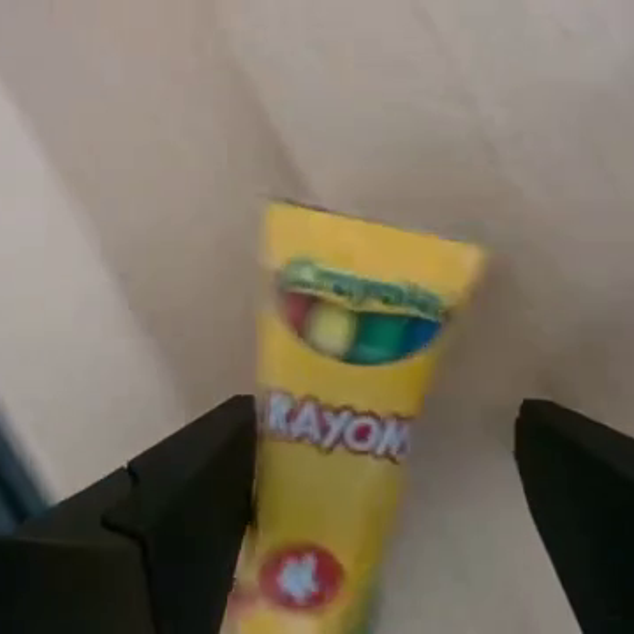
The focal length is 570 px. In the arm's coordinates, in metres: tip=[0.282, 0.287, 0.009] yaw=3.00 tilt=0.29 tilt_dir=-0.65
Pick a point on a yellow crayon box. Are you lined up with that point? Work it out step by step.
Yellow crayon box: at (353, 414)
Going straight down, the gripper lands at: (383, 415)
Gap right in the image ≈ -0.002 m
Gap up in the image ≈ 0.007 m
Image right, in the arm's axes = (cos(yaw), sin(yaw)) = (cos(3.00), sin(3.00)) = (-0.990, 0.141)
Image up, in the arm's axes = (-sin(yaw), cos(yaw)) = (-0.141, -0.990)
Move = gap right · image right + gap up · image up = -0.002 · (-0.990, 0.141) + 0.007 · (-0.141, -0.990) = (0.001, -0.007) m
Goal = tip + move = (0.282, 0.287) + (0.001, -0.007) = (0.283, 0.280) m
Length of the move = √(0.001² + (-0.007)²) = 0.007 m
Lined up (within 0.02 m)? 0.007 < 0.02, so yes
